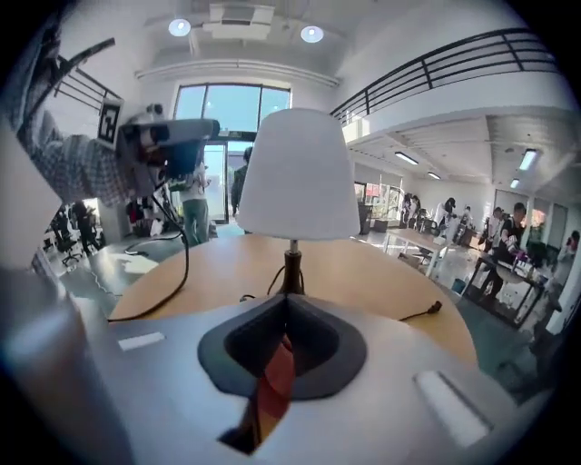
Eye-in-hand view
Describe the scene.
A lamp with a white shade stands at a round wooden table, seen through a wide fisheye lens with gripper parts in the foreground. Behind it is a bright, high-ceilinged workspace with tall windows, a black-railed upper level and several people. On the left, an arm in a checked sleeve is next to a device with a black-and-white marker.
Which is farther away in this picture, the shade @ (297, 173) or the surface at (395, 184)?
The surface at (395, 184)
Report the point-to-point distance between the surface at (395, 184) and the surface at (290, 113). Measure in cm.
577.4 cm
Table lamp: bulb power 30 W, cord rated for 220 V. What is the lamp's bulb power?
The lamp's bulb power is 30 W.
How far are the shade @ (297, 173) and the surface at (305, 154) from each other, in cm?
2.2 cm
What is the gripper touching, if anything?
Possibly the lamp's stem
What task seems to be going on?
Handling a table lamp with grippers
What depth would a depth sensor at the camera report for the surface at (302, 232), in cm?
13.0 cm
